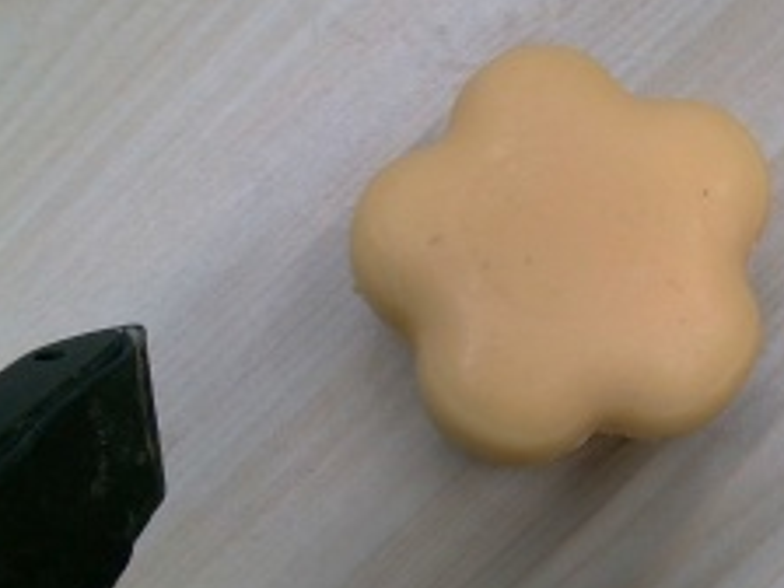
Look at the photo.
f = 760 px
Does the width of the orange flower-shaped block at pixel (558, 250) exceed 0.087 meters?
no
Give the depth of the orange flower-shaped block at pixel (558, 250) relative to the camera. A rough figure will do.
around 0.11 meters
